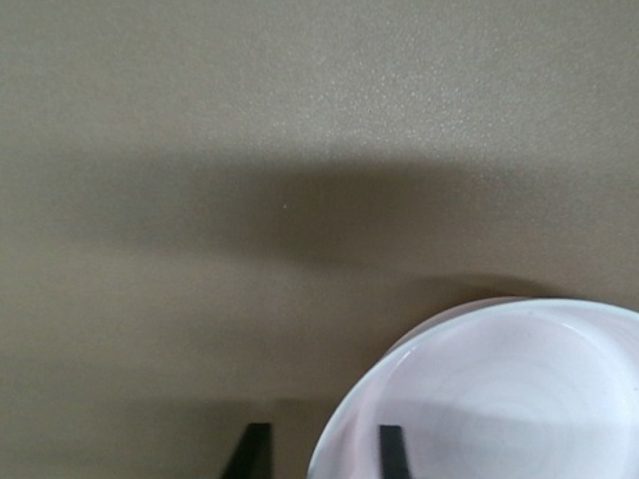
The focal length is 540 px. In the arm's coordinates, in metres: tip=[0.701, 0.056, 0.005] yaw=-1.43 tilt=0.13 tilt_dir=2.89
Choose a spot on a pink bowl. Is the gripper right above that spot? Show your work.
Pink bowl: at (562, 446)
Where the gripper would land: (323, 455)
Offset right in the image ≈ 0.075 m
Offset up in the image ≈ -0.004 m
Image right, in the arm's axes = (cos(yaw), sin(yaw)) = (cos(-1.43), sin(-1.43)) = (0.140, -0.990)
Image up, in the arm's axes = (-sin(yaw), cos(yaw)) = (0.990, 0.140)
Move = offset right · image right + offset up · image up = 0.075 · (0.140, -0.990) + (-0.004) · (0.990, 0.140) = (0.007, -0.075) m
New position = tip + move = (0.701, 0.056) + (0.007, -0.075) = (0.708, -0.019) m
Length of the move = √(0.007² + (-0.075)²) = 0.075 m
Lined up (within 0.02 m)? 0.075 ≥ 0.02, so no
